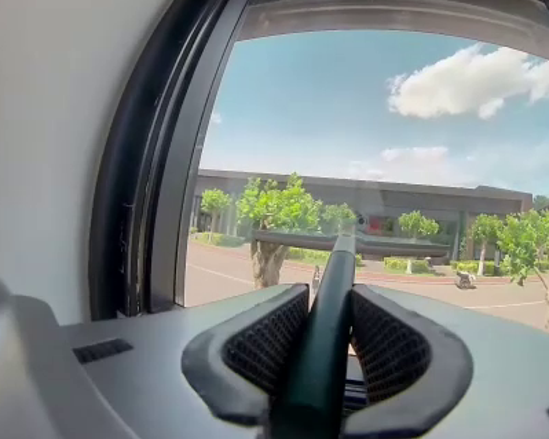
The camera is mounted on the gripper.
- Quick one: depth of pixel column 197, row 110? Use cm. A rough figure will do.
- 35 cm
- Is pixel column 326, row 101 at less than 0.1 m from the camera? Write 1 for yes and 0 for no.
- 0
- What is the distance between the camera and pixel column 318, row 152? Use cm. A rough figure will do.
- 29 cm
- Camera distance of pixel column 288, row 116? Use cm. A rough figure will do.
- 31 cm
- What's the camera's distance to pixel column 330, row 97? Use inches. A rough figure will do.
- 11 in
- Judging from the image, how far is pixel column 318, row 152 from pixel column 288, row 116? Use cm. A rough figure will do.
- 8 cm
